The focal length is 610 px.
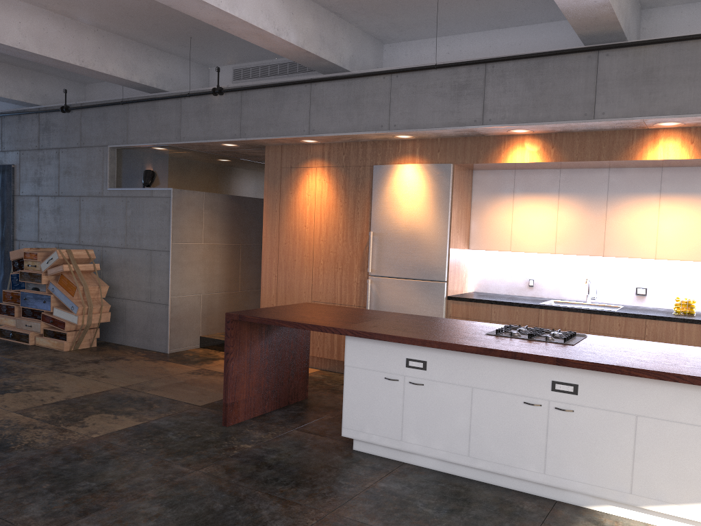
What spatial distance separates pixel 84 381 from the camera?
633cm

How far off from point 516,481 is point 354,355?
56.9 inches

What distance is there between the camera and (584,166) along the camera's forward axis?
6.11m

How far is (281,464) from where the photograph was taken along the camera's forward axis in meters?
4.33

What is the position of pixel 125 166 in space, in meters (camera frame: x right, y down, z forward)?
(-3.46, -1.51, 8.35)

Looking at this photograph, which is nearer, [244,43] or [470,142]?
[470,142]

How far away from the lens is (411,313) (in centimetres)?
661

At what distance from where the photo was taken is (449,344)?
406 centimetres

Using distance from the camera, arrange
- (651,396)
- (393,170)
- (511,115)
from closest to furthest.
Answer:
(651,396) → (511,115) → (393,170)

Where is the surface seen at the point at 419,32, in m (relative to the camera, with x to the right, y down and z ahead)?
(0.49, -2.76, 6.87)

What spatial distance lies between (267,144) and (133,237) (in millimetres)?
2316

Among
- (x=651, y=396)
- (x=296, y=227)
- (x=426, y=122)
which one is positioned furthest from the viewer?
(x=296, y=227)

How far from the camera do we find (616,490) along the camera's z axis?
12.1 feet

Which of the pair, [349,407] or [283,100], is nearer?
[349,407]

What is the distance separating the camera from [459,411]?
4.16 metres

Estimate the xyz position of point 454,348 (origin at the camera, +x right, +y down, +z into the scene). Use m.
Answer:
(0.52, 0.48, 4.04)

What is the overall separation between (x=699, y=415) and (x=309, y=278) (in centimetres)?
478

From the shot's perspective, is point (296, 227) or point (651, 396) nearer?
point (651, 396)

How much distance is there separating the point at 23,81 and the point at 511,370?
354 inches

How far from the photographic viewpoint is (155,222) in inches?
313

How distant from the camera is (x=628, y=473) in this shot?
364 cm

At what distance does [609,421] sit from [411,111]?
3.63m

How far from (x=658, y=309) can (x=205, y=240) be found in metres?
5.71
